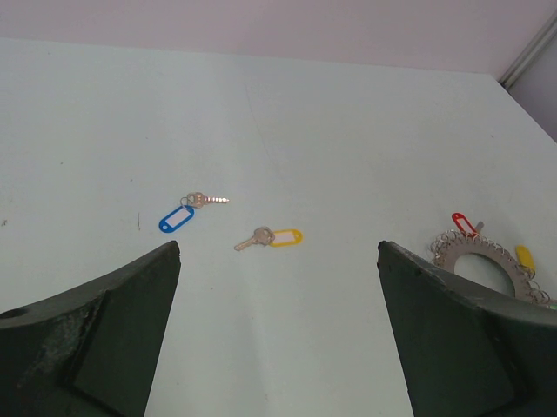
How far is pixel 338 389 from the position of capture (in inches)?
13.67

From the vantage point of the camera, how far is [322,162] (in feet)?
1.775

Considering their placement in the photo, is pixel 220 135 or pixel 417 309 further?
pixel 220 135

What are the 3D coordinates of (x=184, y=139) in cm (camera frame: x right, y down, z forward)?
(-14.5, -10.7, 50.6)

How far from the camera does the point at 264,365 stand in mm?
345

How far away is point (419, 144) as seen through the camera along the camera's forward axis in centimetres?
62.6

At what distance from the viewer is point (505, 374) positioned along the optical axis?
0.066 meters

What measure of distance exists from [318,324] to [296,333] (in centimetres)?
2.9

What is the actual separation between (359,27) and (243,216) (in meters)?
0.494

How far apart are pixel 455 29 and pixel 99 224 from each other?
804 mm

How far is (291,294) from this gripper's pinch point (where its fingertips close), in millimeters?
262

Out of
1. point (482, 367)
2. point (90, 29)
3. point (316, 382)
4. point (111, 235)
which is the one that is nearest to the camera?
point (482, 367)

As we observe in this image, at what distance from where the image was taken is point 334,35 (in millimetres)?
686

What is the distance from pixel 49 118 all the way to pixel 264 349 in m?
0.431

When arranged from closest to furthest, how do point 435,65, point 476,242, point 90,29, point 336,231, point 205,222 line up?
1. point 205,222
2. point 336,231
3. point 476,242
4. point 90,29
5. point 435,65

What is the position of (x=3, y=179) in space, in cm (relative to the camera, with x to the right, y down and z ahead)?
(-33.4, -3.8, 40.3)

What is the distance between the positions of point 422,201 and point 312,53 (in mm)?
391

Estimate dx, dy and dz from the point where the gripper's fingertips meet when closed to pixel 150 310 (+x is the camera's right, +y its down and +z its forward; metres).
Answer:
(-0.043, 0.017, -0.033)

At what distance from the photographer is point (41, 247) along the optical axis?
0.366m

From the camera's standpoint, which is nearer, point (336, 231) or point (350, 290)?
point (350, 290)

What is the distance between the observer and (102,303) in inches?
3.37

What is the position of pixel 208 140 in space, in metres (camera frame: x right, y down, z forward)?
(-0.111, -0.108, 0.515)

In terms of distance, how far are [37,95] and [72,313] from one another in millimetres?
557

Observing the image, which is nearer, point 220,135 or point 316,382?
point 316,382

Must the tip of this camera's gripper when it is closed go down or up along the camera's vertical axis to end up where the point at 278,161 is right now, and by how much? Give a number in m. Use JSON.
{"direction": "up", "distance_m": 0.094}

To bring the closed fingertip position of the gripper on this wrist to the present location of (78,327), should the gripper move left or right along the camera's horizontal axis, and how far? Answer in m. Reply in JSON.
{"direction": "left", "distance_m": 0.044}

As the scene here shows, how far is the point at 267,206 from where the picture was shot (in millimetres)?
466
